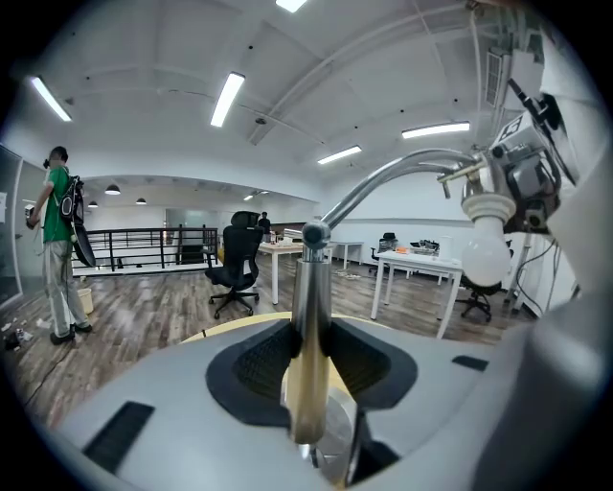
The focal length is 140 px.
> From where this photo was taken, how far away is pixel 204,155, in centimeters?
258.0 centimeters
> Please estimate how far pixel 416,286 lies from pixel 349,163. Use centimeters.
388.0 centimeters
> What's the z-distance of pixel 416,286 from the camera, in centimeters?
246.4 centimeters
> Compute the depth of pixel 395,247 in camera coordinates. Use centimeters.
357.6 centimeters
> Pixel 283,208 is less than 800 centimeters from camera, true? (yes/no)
Yes
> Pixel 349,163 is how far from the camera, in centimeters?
410.1 centimeters
